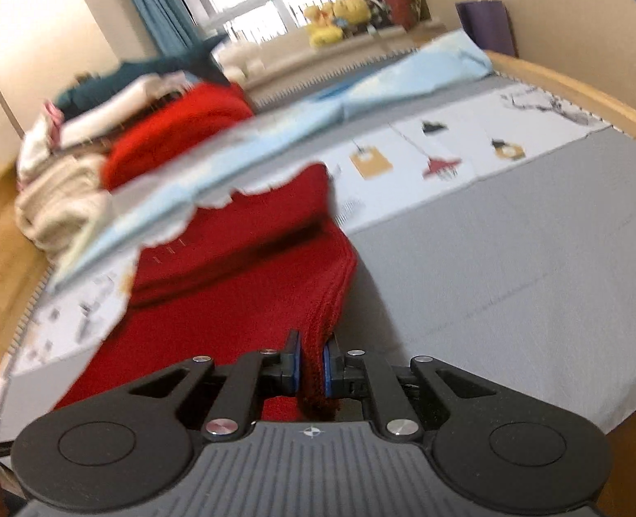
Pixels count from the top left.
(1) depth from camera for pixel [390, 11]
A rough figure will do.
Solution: ~1083 millimetres
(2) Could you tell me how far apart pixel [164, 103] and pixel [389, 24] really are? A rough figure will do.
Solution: ~1088 millimetres
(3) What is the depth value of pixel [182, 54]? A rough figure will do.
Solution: ~820 millimetres
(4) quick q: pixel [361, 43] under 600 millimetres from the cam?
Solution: No
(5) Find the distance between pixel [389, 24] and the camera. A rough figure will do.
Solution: ~1132 millimetres
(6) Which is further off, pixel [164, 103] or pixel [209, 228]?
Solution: Pixel [164, 103]
